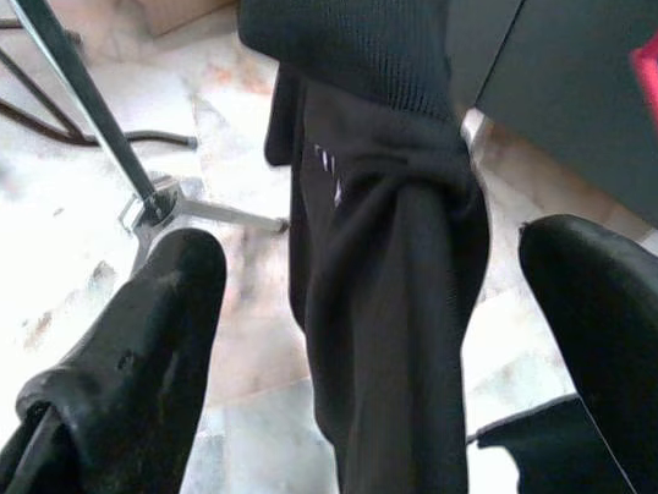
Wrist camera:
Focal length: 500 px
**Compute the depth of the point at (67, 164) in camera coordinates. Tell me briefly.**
It's roughly 97.5cm from the lens.

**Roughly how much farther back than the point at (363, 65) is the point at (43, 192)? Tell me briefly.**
The point at (43, 192) is farther by 83.5cm.

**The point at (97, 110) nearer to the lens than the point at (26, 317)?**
Yep.

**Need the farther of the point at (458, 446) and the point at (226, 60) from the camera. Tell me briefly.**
the point at (226, 60)

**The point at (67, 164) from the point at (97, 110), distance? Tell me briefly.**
Best guess: 60.2cm.

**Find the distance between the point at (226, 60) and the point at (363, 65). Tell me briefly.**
About 119.7cm, straight-line.

